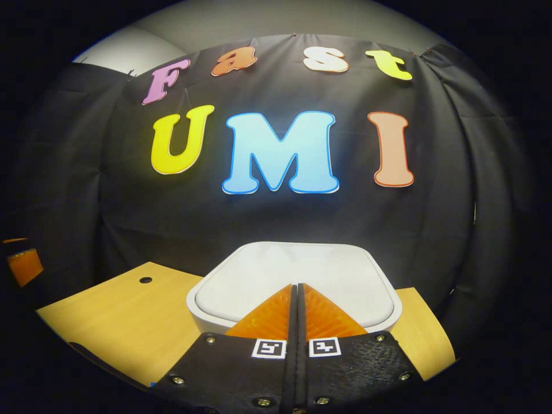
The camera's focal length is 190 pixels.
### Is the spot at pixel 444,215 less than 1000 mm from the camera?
yes

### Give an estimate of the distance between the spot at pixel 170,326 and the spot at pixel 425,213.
904 mm

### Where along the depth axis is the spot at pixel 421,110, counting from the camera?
454 mm

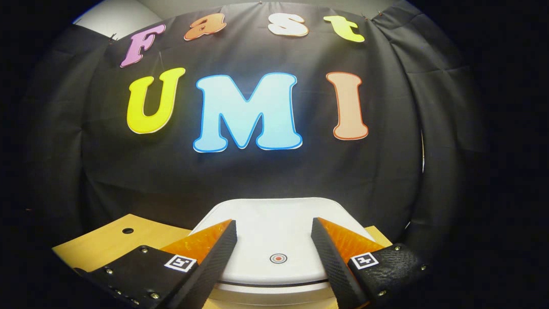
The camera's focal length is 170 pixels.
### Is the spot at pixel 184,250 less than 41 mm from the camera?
no

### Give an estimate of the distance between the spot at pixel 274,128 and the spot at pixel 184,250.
462 mm

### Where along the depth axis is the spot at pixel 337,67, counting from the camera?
526 mm

